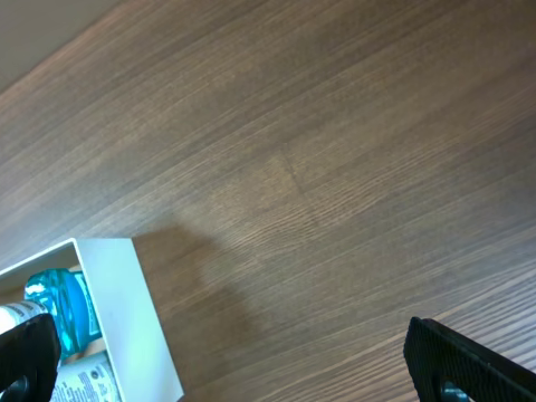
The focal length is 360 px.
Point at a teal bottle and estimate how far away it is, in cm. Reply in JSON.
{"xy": [57, 289], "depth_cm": 30.4}
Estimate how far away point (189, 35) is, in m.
0.444
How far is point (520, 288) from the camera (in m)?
0.331
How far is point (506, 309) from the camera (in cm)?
33.2
